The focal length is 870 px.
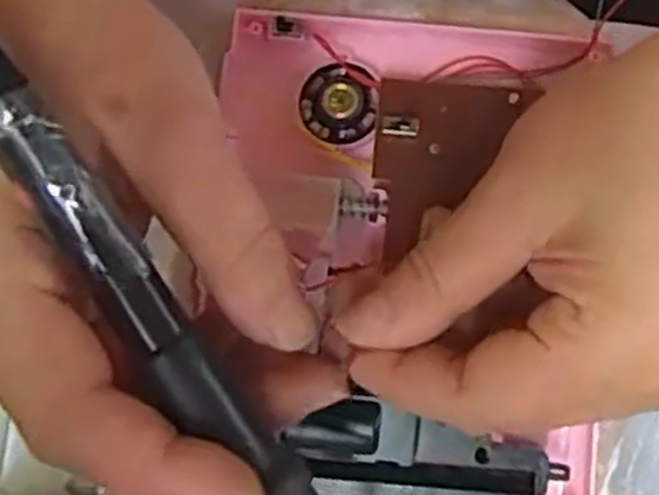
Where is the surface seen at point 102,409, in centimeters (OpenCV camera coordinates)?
(-4.3, 3.1, 18.1)

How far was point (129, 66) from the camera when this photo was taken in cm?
20.3

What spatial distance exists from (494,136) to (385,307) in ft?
0.328

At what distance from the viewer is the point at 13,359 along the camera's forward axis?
18.2 centimetres

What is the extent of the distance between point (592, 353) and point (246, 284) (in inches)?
3.09

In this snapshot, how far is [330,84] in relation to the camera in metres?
0.297

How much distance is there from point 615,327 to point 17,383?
0.400 ft

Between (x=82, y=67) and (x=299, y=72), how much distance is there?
0.361 feet

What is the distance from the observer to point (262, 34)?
0.297m

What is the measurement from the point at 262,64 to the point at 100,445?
6.13 inches

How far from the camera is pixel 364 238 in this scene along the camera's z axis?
0.302 metres

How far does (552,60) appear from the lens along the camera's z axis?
29.1 cm

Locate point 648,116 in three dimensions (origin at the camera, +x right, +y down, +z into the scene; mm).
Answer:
(76, -32, 199)

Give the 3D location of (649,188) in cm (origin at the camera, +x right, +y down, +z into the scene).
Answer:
(7.3, -1.4, 19.1)

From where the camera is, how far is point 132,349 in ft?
0.648

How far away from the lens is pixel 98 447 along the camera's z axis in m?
0.180

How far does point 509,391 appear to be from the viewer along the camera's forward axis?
0.196 m
